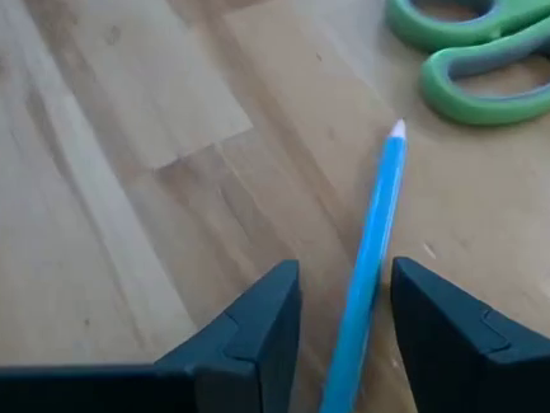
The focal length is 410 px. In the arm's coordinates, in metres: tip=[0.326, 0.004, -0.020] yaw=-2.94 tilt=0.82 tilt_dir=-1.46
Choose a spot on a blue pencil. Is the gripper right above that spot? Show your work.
Blue pencil: pixel (376, 216)
Going straight down, the gripper lands at: (344, 274)
Gap right in the image ≈ 0.008 m
Gap up in the image ≈ 0.015 m
Image right, in the arm's axes = (cos(yaw), sin(yaw)) = (cos(-2.94), sin(-2.94)) = (-0.980, -0.200)
Image up, in the arm's axes = (-sin(yaw), cos(yaw)) = (0.200, -0.980)
Move = gap right · image right + gap up · image up = 0.008 · (-0.980, -0.200) + 0.015 · (0.200, -0.980) = (-0.005, -0.016) m
Target = tip + move = (0.326, 0.004) + (-0.005, -0.016) = (0.321, -0.012) m
Length of the move = √((-0.005)² + (-0.016)²) = 0.017 m
Lined up (within 0.02 m)? 0.017 < 0.02, so yes
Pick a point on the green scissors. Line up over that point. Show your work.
Green scissors: pixel (499, 45)
Going straight down, the gripper lands at: (344, 274)
Gap right in the image ≈ 0.056 m
Gap up in the image ≈ 0.081 m
Image right, in the arm's axes = (cos(yaw), sin(yaw)) = (cos(-2.94), sin(-2.94)) = (-0.980, -0.200)
Image up, in the arm's axes = (-sin(yaw), cos(yaw)) = (0.200, -0.980)
Move = gap right · image right + gap up · image up = 0.056 · (-0.980, -0.200) + 0.081 · (0.200, -0.980) = (-0.039, -0.091) m
Target = tip + move = (0.326, 0.004) + (-0.039, -0.091) = (0.287, -0.087) m
Length of the move = √((-0.039)² + (-0.091)²) = 0.099 m
Lined up before the move (within 0.02 m)? 0.099 ≥ 0.02, so no
